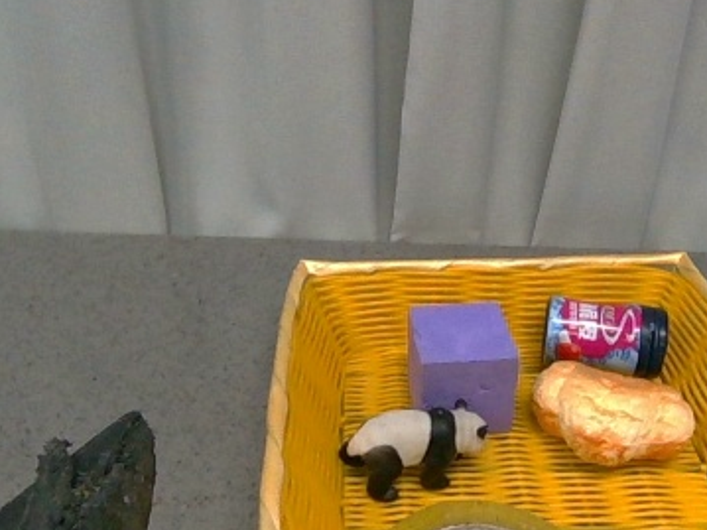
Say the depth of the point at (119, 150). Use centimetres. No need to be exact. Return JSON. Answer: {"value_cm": 67}
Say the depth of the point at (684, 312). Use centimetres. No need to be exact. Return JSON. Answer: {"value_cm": 53}
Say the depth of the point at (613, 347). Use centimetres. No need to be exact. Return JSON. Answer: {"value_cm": 50}
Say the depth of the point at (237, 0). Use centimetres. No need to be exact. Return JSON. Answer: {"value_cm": 60}
